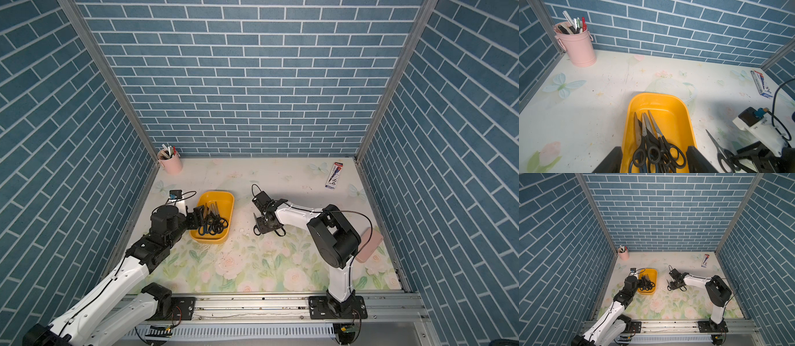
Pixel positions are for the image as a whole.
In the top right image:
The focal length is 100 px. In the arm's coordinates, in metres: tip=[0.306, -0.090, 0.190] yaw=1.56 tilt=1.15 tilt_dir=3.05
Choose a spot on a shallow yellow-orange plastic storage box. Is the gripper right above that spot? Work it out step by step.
Shallow yellow-orange plastic storage box: pixel (668, 103)
Spot straight below the gripper: (640, 163)
Gap right in the picture ≈ 0.076 m
Gap up in the picture ≈ 0.150 m
Picture right, in the arm's axes = (cos(yaw), sin(yaw)) = (cos(1.56), sin(1.56)) = (0.011, 1.000)
Picture up, in the arm's axes = (-sin(yaw), cos(yaw)) = (-1.000, 0.011)
Move = gap right × picture right + gap up × picture up = 0.076 × (0.011, 1.000) + 0.150 × (-1.000, 0.011) = (-0.149, 0.078) m
Goal = tip + move = (0.306, -0.090) + (-0.149, 0.078) = (0.157, -0.012) m
Length of the move = √((-0.149)² + 0.078²) = 0.168 m
Lined up (within 0.02 m)? 0.168 ≥ 0.02, so no
